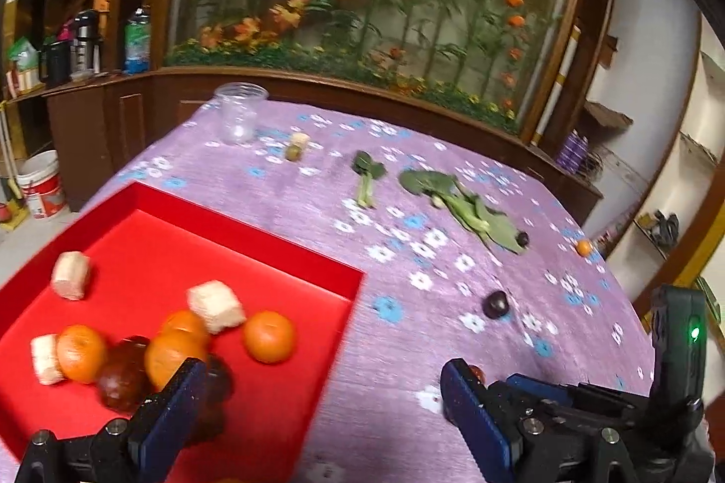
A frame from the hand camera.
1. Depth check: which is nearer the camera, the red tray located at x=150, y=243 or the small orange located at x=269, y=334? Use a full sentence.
Depth-wise, of the red tray located at x=150, y=243 and the small orange located at x=269, y=334, the nearer is the small orange.
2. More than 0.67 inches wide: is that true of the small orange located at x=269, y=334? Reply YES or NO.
YES
